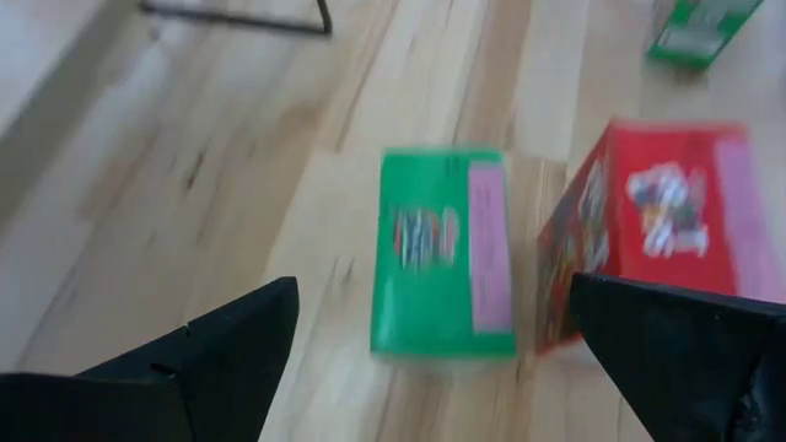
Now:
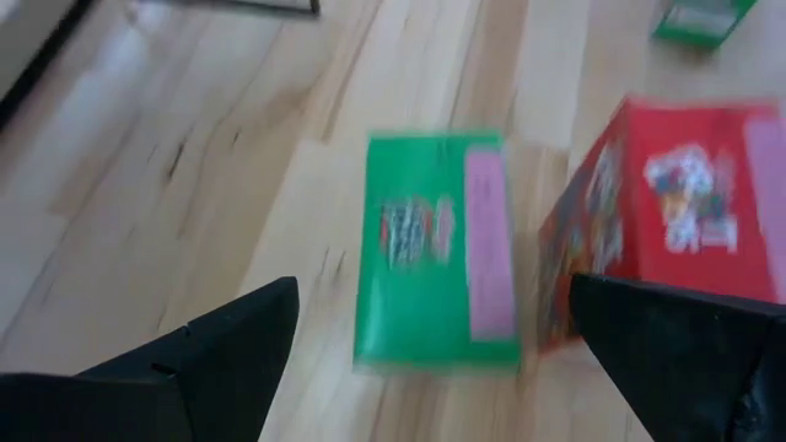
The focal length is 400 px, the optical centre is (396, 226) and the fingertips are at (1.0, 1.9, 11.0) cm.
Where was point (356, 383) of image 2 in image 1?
[369, 375]
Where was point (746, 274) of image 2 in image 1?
[712, 277]
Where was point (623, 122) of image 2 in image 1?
[609, 142]
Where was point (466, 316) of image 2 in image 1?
[469, 314]
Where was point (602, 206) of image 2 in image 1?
[592, 216]
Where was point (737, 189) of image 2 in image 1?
[708, 203]
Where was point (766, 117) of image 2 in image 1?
[734, 139]
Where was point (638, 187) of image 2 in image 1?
[621, 200]
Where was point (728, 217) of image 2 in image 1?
[700, 228]
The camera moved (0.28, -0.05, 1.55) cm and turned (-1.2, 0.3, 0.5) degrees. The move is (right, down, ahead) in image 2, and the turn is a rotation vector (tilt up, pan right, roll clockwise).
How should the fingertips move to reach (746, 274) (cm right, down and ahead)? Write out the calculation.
In image 1: (712, 277)
Lens distortion: small
Without the rotation = (712, 277) rotated by (1.2, -0.3, -0.5) degrees = (708, 266)
Parallax in x = 708 - 746 = -38 px
Pixels from centre = 708 - 396 = 312 px
Depth = (focal length × move right - pixels from centre × move ahead) / parallax = (400 × 0.28 - 312 × 1.55) / (-38) = (112 - 483.6) / (-38) = -371.6 / (-38) = 9.8 cm
Right of the camera = (x - centre x) × depth / focal length = (746 - 396) × 9.8 / 400 = 8.6 cm
Down from the camera = (y - centre y) × depth / focal length = (274 - 226) × 9.8 / 400 = 1.2 cm
Offset = (right, down, depth) - fingertips = (8.6, 1.2, 9.8) - (1.0, 1.9, 11.0) = (7.6, -0.7, -1.2) cm
Between the fingers? no
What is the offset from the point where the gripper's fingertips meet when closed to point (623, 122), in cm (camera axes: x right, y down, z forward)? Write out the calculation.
In image 1: (609, 142)
Lens distortion: small
Without the rotation = (609, 142) rotated by (1.2, -0.3, -0.5) degrees = (607, 132)
Parallax in x = 607 - 623 = -16 px
Pixels from centre = 607 - 396 = 211 px
Depth = (focal length × move right - pixels from centre × move ahead) / parallax = (400 × 0.28 - 211 × 1.55) / (-16) = (112 - 327.05) / (-16) = -215.05 / (-16) = 13.4 cm
Right of the camera = (x - centre x) × depth / focal length = (623 - 396) × 13.4 / 400 = 7.6 cm
Down from the camera = (y - centre y) × depth / focal length = (122 - 226) × 13.4 / 400 = -3.5 cm
Offset = (right, down, depth) - fingertips = (7.6, -3.5, 13.4) - (1.0, 1.9, 11.0) = (6.6, -5.4, 2.4) cm
Between the fingers? no
